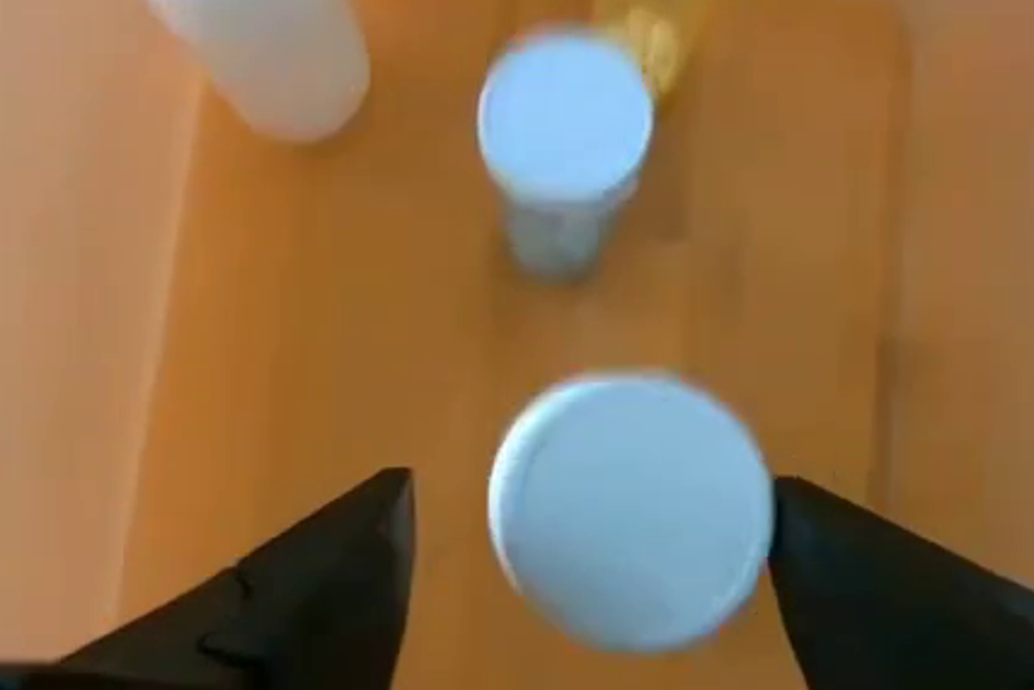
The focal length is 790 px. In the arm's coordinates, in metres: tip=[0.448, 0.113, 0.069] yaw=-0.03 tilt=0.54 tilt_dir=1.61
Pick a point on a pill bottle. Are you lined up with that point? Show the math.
Pill bottle: at (628, 509)
Spot straight below the gripper: (604, 517)
Error right in the image ≈ 0.003 m
Error up in the image ≈ 0.001 m
Image right, in the arm's axes = (cos(yaw), sin(yaw)) = (cos(-0.03), sin(-0.03)) = (1.000, -0.030)
Image up, in the arm's axes = (-sin(yaw), cos(yaw)) = (0.030, 1.000)
Move = error right · image right + error up · image up = 0.003 · (1.000, -0.030) + 0.001 · (0.030, 1.000) = (0.003, 0.001) m
New position = tip + move = (0.448, 0.113) + (0.003, 0.001) = (0.451, 0.114) m
Length of the move = √(0.003² + 0.001²) = 0.003 m
Lined up (within 0.02 m)? 0.003 < 0.02, so yes
